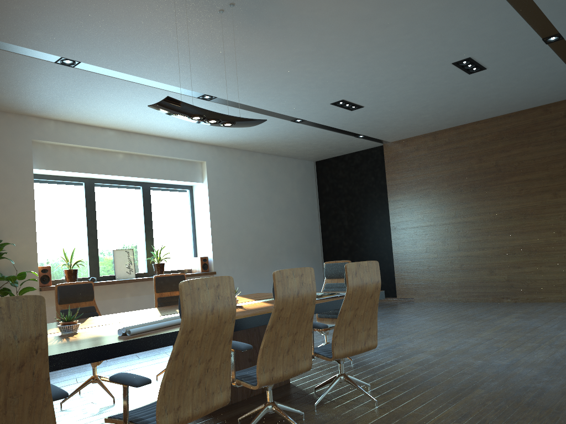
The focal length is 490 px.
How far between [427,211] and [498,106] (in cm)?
264

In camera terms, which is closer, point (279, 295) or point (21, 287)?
point (279, 295)

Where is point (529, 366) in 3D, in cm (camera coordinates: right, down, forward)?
(233, 125, 463)

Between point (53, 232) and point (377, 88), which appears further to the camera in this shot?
point (53, 232)

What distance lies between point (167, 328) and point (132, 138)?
654 centimetres

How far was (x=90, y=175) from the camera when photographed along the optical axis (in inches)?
338

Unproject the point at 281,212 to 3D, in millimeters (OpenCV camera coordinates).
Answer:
(-33, -539, 11800)

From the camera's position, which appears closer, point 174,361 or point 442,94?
point 174,361

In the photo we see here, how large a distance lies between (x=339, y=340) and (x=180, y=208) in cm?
707

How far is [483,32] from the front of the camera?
5878 mm

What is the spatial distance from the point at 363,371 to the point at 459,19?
13.1 feet

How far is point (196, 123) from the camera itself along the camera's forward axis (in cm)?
870

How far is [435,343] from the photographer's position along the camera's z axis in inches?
241

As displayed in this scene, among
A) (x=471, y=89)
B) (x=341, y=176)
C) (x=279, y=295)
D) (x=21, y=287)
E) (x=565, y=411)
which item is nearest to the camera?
(x=279, y=295)

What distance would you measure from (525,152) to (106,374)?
27.4 ft

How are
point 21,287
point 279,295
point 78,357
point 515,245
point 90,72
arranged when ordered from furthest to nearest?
point 515,245
point 21,287
point 90,72
point 279,295
point 78,357

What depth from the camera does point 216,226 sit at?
10234 millimetres

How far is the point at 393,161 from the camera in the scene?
11.3 metres

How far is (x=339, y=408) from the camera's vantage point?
3803mm

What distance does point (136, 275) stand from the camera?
928cm

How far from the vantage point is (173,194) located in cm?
1011

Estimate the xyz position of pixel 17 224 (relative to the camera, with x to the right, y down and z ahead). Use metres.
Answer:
(-3.96, -0.15, 7.32)

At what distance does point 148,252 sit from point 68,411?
541 cm
